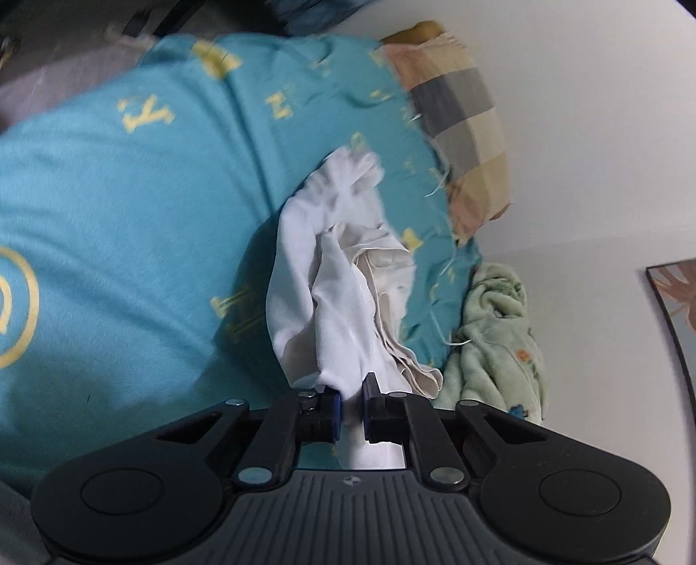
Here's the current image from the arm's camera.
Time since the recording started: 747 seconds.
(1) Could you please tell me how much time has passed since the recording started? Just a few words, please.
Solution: 747 seconds
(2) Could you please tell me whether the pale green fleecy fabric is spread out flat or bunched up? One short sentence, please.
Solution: The pale green fleecy fabric is bunched up.
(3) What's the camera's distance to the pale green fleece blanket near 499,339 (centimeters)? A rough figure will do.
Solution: 72 cm.
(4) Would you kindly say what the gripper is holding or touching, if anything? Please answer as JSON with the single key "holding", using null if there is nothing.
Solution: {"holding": "white cloth"}
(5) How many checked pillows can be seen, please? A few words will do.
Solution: One checked pillow
